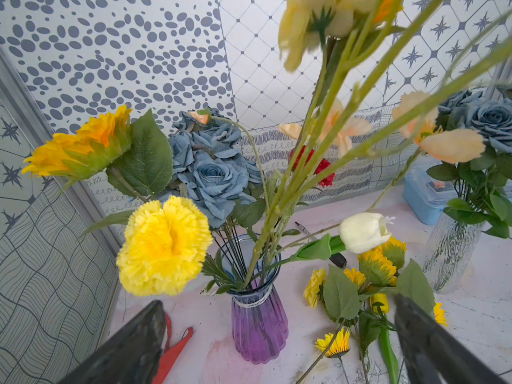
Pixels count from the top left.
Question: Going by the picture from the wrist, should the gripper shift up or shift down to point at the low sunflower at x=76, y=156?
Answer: Up

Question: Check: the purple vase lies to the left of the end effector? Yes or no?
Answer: Yes

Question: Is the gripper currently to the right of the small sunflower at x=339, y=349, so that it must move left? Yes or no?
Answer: No

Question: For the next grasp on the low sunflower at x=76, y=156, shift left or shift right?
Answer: Left

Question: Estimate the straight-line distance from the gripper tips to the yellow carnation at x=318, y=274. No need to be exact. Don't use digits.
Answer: Forty-three centimetres

